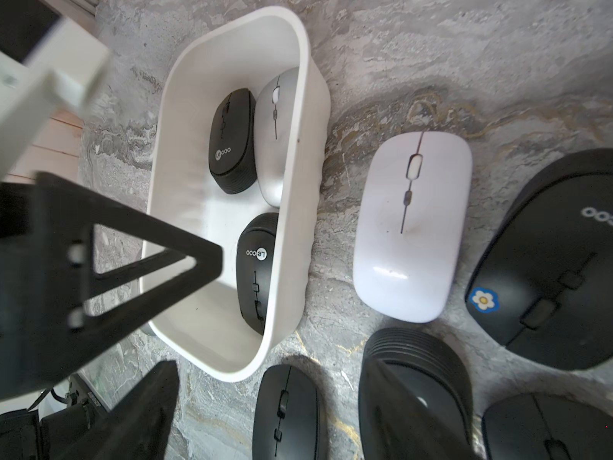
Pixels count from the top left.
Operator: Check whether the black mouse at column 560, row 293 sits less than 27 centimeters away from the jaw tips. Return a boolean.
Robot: true
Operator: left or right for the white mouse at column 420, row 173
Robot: right
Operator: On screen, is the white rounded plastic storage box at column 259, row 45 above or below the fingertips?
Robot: above
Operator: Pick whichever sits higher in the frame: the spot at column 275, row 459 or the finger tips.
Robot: the finger tips
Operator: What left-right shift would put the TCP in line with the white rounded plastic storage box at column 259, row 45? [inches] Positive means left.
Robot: +0.4
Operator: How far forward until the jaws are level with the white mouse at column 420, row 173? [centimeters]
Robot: 8.8
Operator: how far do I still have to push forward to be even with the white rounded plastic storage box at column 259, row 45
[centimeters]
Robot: 17.1
